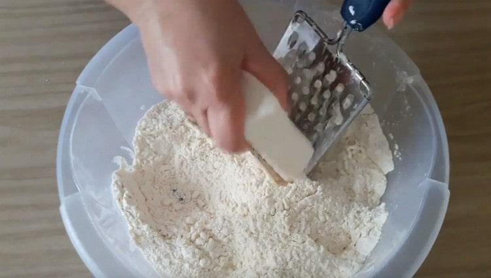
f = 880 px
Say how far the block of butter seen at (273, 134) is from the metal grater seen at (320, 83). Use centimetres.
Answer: ~7.1 cm
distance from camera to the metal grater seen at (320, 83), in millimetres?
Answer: ~728 mm
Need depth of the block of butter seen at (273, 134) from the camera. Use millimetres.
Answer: ~688 mm
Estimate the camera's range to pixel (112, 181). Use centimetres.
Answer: ~77.7 cm
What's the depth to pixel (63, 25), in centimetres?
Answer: ~87.5 cm
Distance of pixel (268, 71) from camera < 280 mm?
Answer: no
